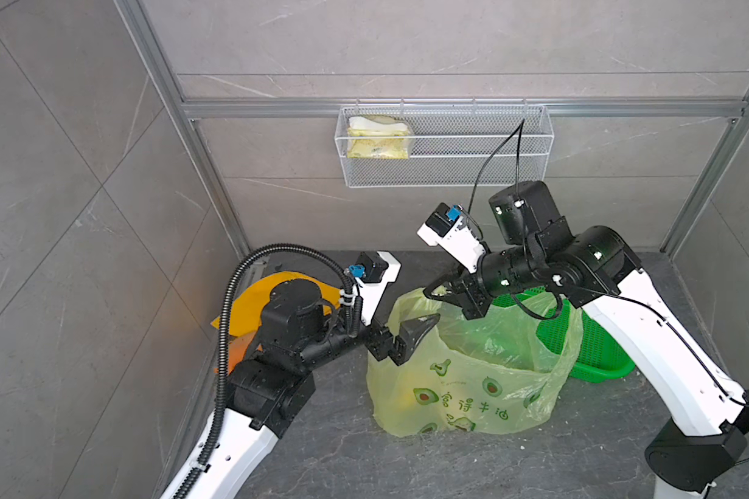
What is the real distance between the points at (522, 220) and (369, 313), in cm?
22.2
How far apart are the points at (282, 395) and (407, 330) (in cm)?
16.8
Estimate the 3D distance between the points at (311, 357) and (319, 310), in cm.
7.1
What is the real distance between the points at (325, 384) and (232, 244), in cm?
51.3
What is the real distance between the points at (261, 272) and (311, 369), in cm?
75.3
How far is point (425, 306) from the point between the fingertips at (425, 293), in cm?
2.0
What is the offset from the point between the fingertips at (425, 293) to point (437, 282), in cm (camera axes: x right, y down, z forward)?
1.7, -1.6, -3.4
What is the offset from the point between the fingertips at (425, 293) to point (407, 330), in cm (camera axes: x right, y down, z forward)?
-2.1, 4.6, -9.0
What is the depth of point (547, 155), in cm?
89.7
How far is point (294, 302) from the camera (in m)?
0.489
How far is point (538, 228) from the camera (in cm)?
49.5
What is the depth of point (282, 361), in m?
0.514
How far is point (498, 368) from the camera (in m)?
0.723
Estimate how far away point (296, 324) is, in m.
0.488
